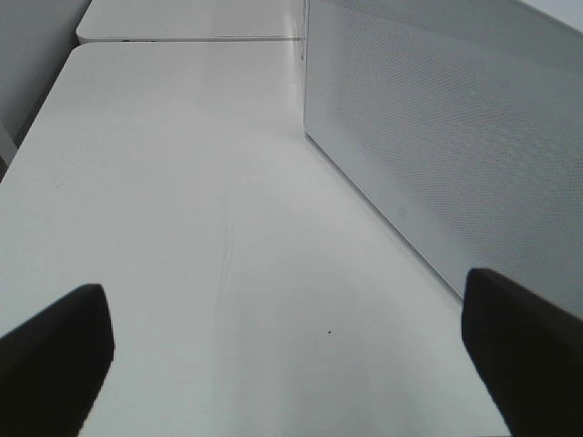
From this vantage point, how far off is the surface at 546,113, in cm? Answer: Roughly 25.9 centimeters.
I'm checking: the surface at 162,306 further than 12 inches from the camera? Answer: Yes.
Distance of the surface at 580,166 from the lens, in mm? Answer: I'd say 252 millimeters.
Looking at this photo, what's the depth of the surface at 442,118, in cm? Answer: 33.4 centimeters.
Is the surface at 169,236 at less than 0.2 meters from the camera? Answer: No.
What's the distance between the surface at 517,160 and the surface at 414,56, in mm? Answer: Estimated: 107 millimeters.
